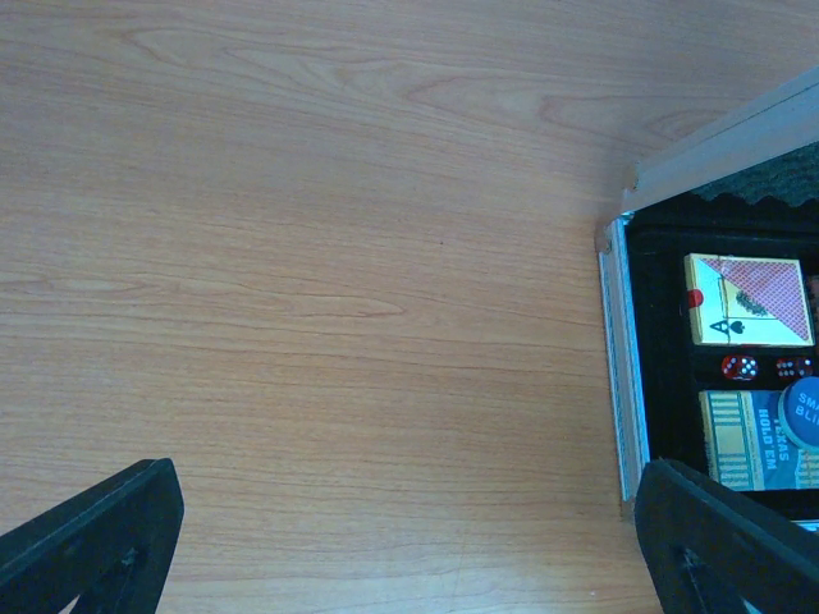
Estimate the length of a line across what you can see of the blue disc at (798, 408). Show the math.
True size ≈ 4.5 cm
Opposite edges: (798, 380), (798, 448)
Size in pixels = 448 − 380 = 68 px
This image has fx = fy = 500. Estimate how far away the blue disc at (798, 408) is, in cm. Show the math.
Depth = focal length × true size / size in pixels = 500 × 4.5 / 68 = 33.1 cm
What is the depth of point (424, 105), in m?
0.376
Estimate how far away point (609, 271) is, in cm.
35.5
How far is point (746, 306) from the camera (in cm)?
35.1
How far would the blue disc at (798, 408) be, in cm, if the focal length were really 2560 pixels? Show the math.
Depth = focal length × true size / size in pixels = 2560 × 4.5 / 68 = 169.4 cm
